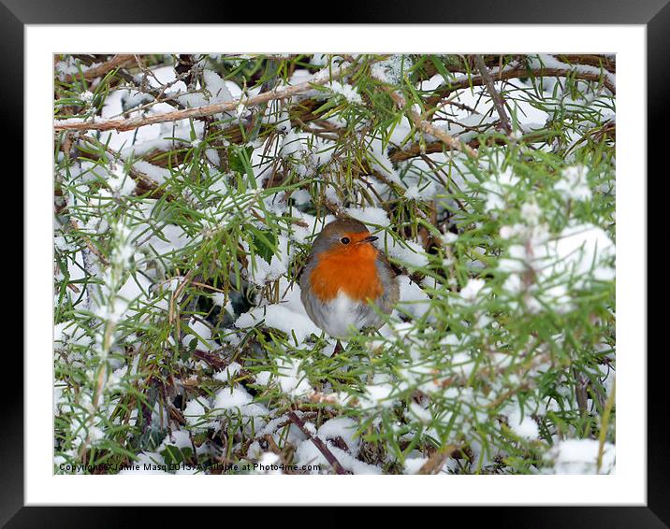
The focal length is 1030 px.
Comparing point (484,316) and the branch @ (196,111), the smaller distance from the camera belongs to point (484,316).
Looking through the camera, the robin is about 35 inches away.
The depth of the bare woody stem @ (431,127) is 31 inches.
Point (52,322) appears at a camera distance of 29 inches.
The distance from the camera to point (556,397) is 28 inches.
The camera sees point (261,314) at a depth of 33 inches.
